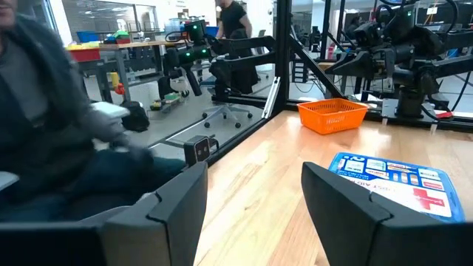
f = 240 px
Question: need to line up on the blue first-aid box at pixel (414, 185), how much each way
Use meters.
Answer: 0.234m right, 0.125m down.

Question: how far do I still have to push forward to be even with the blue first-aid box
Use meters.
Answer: 0.182m.

